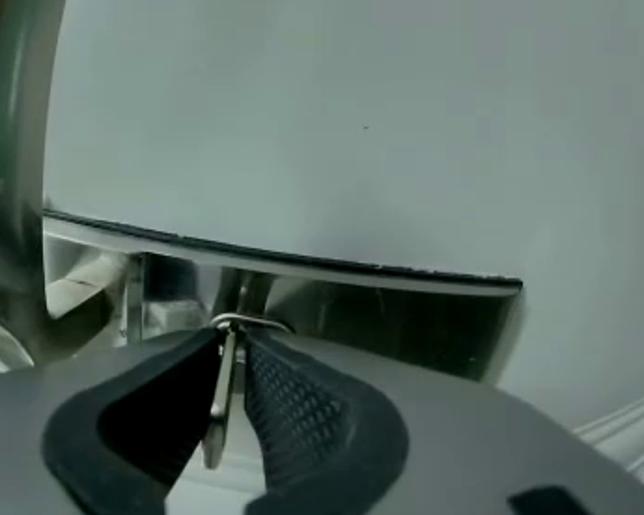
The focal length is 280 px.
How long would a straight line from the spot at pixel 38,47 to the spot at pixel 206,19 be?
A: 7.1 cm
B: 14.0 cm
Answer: A
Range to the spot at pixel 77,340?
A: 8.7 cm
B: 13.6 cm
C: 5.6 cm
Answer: A
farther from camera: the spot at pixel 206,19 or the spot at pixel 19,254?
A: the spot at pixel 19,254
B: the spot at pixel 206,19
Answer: B
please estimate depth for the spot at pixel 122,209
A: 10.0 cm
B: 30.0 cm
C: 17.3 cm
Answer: A
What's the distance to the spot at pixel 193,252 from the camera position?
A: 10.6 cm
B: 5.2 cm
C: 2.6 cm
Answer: A
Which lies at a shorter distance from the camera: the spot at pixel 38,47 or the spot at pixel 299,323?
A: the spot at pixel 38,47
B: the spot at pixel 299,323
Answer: A
